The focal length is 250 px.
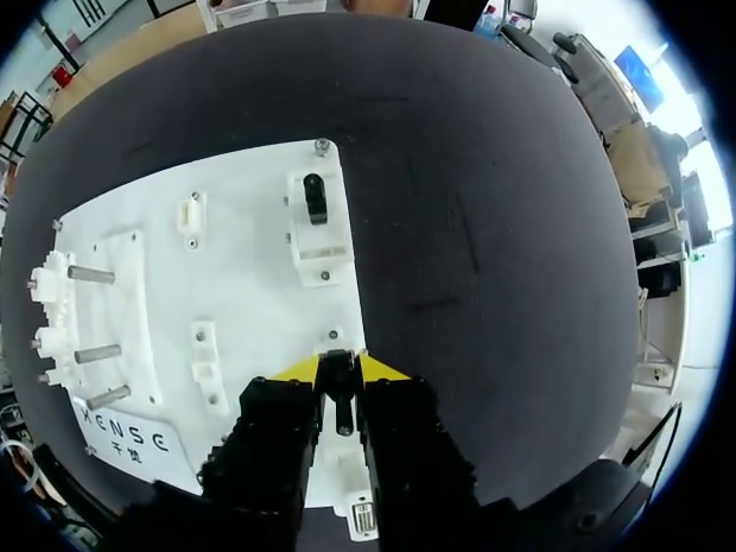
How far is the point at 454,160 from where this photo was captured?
0.169m

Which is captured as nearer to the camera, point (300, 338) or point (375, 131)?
point (300, 338)

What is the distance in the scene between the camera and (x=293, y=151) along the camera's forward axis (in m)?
0.139

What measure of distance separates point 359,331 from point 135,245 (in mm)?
157

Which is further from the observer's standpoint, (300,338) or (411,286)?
(411,286)

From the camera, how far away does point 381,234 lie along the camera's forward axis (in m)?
0.153

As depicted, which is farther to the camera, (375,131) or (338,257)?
(375,131)

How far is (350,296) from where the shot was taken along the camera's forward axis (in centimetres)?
13.7

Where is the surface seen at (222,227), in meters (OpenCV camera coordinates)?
(-0.085, -0.028, 0.129)

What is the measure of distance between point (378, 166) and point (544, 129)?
0.735 ft

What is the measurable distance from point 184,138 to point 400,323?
0.211 m

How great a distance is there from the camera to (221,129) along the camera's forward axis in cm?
14.0

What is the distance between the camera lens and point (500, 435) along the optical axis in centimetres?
15.7

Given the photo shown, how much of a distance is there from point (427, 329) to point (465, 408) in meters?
0.071

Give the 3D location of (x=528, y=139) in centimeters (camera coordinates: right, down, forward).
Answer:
(16.8, -13.6, 19.0)

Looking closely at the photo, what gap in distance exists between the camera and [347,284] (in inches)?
5.40

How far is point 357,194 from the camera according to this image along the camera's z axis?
0.153m
